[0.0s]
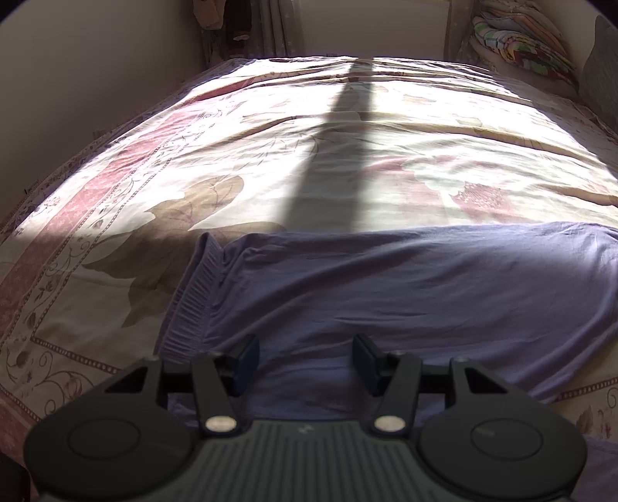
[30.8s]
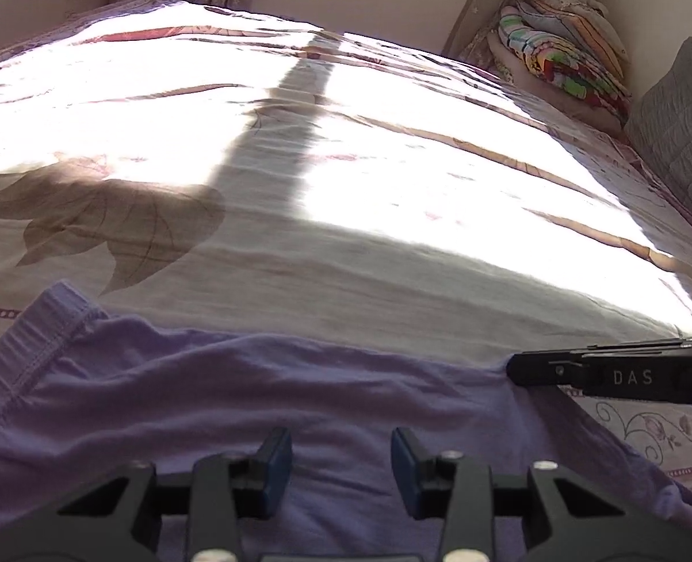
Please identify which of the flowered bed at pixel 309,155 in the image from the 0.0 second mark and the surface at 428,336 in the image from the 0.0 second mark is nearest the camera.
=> The surface at 428,336 in the image from the 0.0 second mark.
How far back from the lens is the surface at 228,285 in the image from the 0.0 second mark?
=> 8.0 in.
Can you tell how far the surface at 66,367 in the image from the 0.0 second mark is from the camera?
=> 6.5 in.
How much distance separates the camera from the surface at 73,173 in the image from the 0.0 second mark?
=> 18.5 in.
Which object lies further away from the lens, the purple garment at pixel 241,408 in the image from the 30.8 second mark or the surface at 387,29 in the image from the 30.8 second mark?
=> The surface at 387,29 in the image from the 30.8 second mark.
